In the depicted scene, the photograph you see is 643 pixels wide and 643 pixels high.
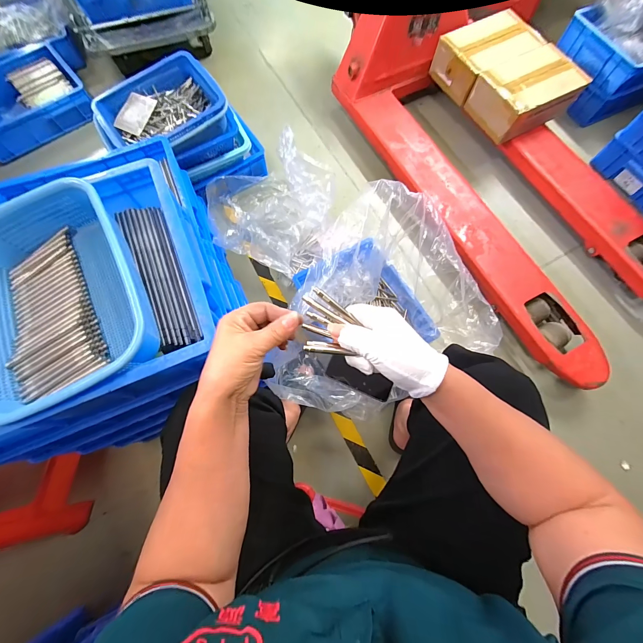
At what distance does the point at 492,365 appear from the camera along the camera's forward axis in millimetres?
423

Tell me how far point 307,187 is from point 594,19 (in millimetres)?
1153

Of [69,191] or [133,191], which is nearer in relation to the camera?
[69,191]

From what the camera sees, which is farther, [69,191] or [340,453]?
[340,453]

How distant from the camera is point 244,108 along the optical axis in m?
1.144

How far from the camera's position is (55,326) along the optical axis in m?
0.392

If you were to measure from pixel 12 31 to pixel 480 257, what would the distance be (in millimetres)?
1915

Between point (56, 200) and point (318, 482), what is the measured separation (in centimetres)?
75.7

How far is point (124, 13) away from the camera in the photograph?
1.042 meters

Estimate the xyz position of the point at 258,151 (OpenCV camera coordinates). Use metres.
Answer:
(-0.206, -0.557, 0.964)

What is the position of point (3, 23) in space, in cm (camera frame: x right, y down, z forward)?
(-120.9, -113.5, 111.7)

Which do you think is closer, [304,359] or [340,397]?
[340,397]

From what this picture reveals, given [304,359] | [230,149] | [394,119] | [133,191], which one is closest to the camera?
[133,191]

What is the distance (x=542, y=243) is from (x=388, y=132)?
628 mm

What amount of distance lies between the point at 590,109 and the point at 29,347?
1662 millimetres

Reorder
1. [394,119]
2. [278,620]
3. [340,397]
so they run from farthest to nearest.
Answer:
[394,119] > [340,397] > [278,620]

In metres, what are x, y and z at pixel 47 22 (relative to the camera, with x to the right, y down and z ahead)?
(-1.059, -1.154, 1.134)

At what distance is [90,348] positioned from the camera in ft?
1.240

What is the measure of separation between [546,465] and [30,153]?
5.602 feet

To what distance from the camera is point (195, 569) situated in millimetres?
278

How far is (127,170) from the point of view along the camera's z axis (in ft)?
1.399

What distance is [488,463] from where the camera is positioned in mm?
308

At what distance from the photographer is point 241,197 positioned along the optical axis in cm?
100.5
